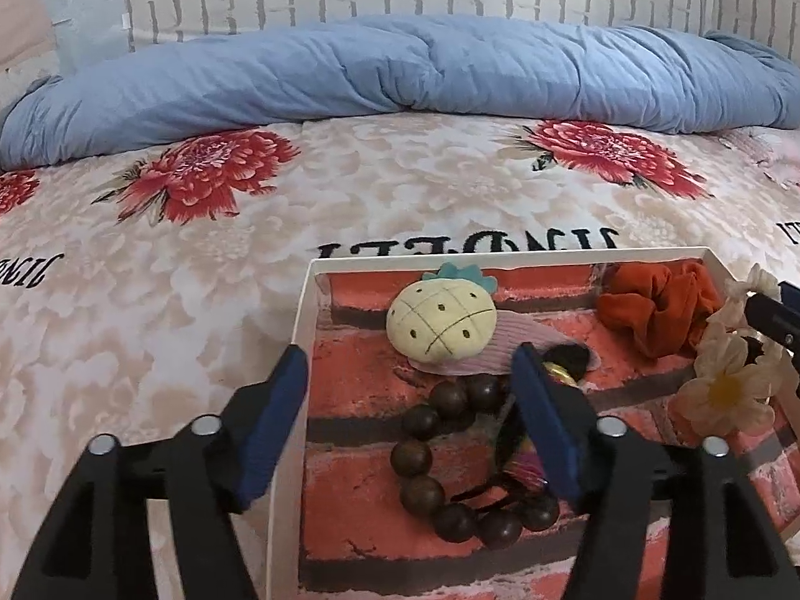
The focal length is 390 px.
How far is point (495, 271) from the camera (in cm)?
25.4
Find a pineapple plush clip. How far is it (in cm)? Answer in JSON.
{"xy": [444, 318], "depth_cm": 19.3}
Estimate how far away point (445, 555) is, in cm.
13.0
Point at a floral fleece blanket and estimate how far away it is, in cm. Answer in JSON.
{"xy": [105, 292], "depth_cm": 25.5}
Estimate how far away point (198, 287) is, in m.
0.27
